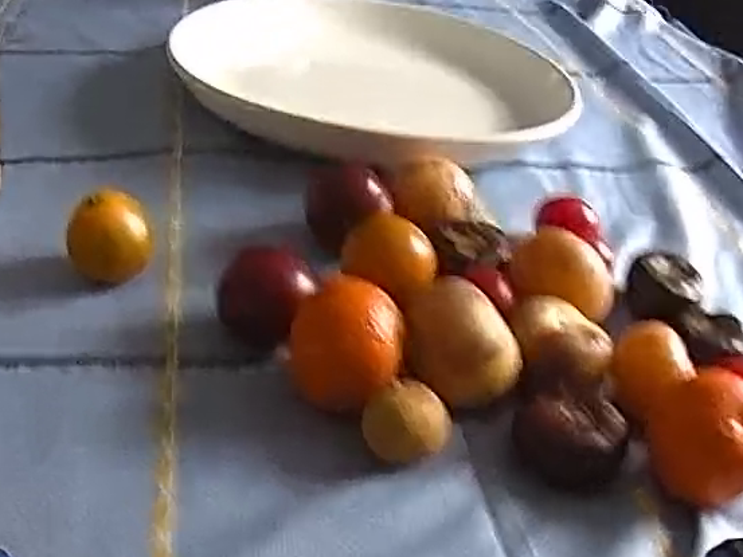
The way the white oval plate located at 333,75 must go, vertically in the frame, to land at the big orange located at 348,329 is down.
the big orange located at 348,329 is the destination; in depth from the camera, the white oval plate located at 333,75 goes closer
